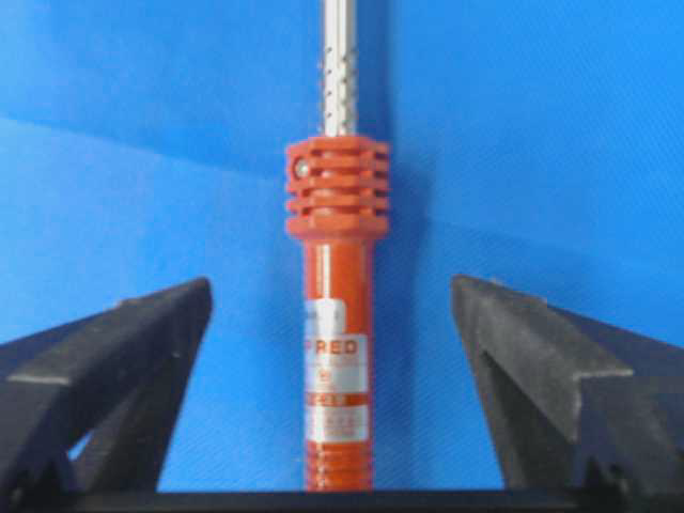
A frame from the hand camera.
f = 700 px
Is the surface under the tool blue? Yes, the surface under the tool is blue.
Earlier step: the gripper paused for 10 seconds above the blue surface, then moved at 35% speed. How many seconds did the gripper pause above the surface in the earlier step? It paused for 10 seconds.
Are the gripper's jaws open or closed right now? They are open.
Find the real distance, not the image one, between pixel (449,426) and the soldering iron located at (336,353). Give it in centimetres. 3.7
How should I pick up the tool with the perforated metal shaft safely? Hold it by the plastic handle and keep away from the metal shaft, which could be hot.
